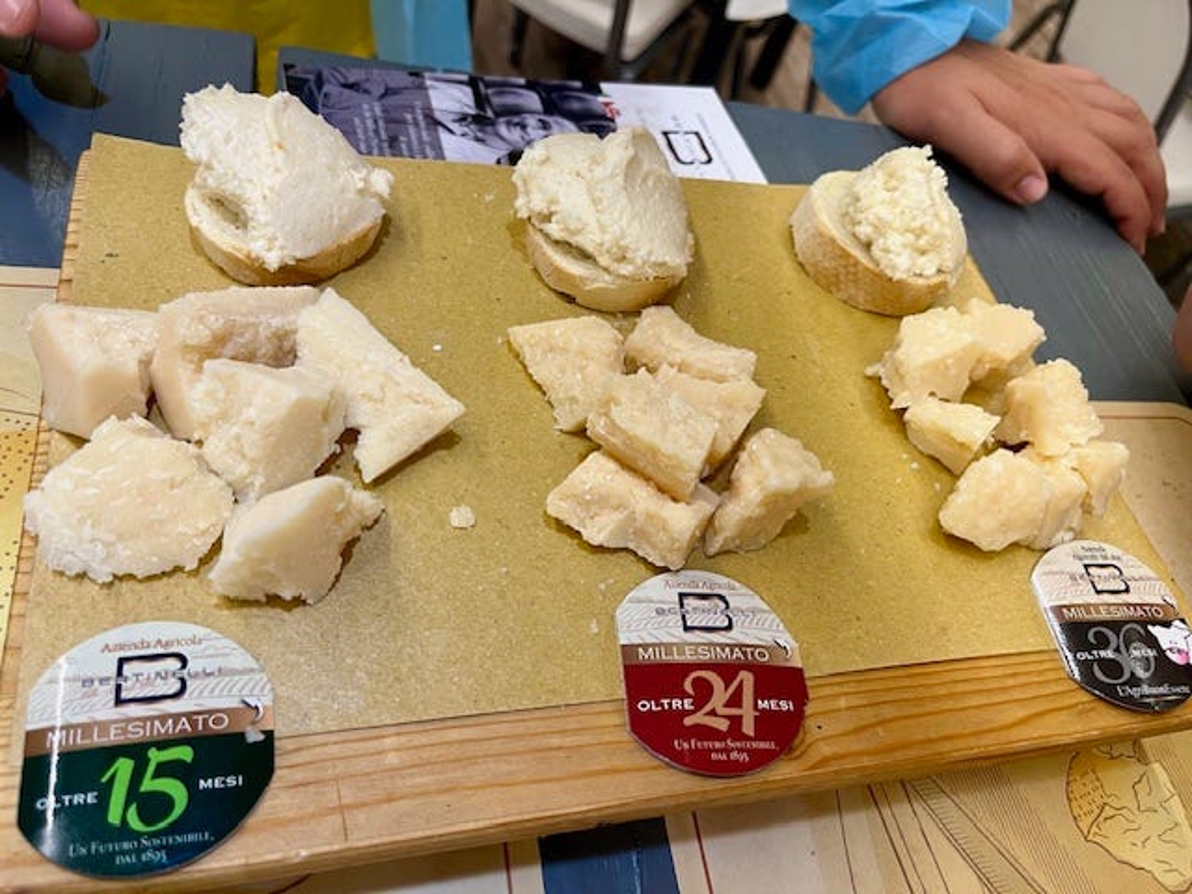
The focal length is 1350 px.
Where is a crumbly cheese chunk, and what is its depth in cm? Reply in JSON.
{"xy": [127, 505], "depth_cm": 30.9}
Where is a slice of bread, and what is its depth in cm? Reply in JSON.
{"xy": [276, 189], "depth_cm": 35.7}
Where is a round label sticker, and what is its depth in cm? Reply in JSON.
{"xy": [144, 749], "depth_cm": 28.7}
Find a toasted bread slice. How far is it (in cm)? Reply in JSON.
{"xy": [857, 259], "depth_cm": 40.9}
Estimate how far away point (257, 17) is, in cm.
49.1
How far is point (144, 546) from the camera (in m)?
0.31
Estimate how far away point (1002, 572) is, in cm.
36.7
